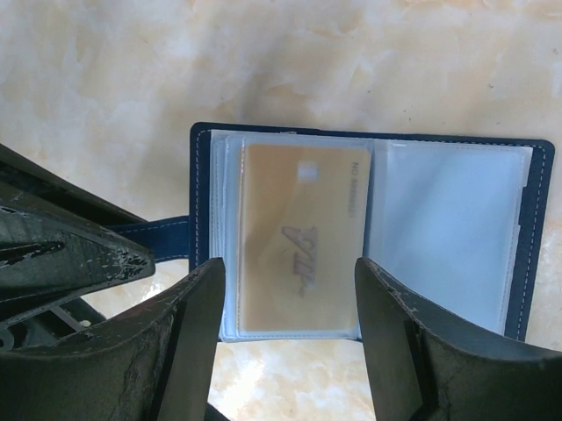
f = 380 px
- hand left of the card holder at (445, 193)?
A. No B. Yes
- B.
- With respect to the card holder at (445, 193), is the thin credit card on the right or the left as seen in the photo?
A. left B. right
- A.
